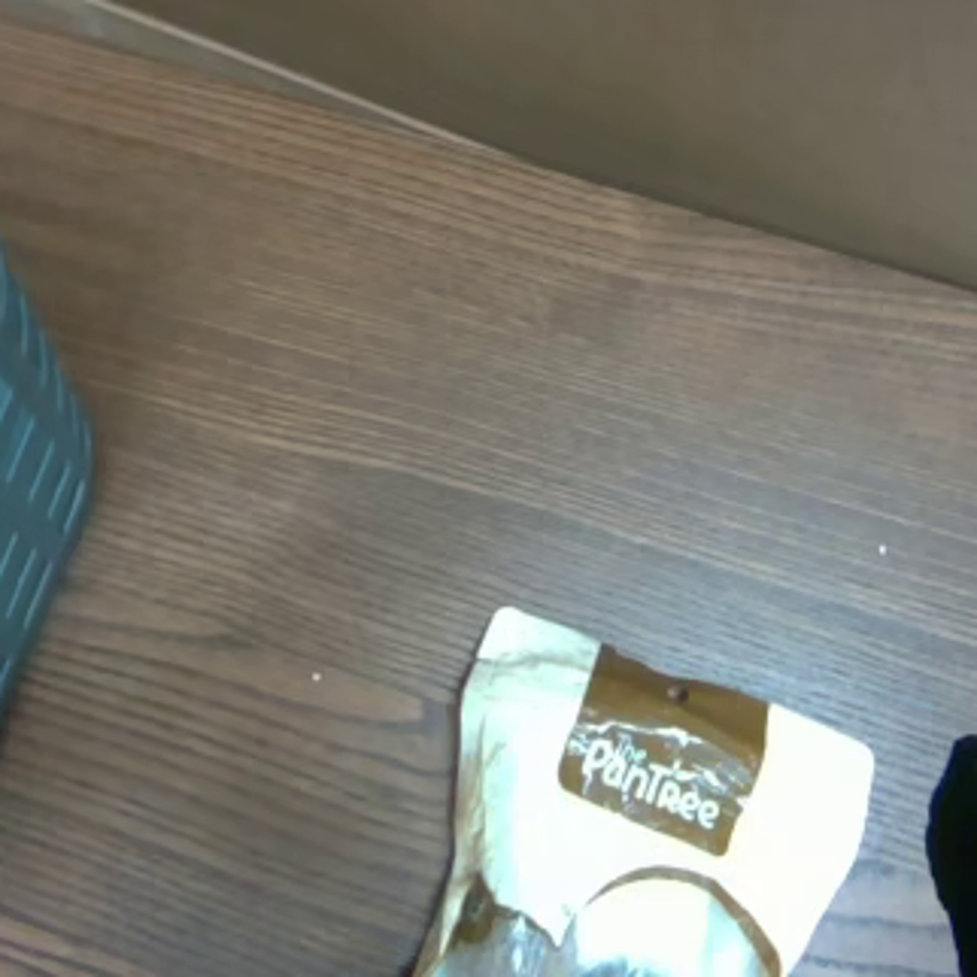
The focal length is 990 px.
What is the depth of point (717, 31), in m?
0.386
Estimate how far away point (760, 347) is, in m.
0.448
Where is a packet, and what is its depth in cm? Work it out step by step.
Position in the image: (659, 805)
Edge pixels: (459, 791), (854, 858)
Apparent size = √((854 - 459)² + (858 - 791)²) = 401 px
True size ≈ 14.8 cm
Distance = focal length × true size / apparent size = 990 × 14.8 / 401 = 36.5 cm
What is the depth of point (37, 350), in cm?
30.4
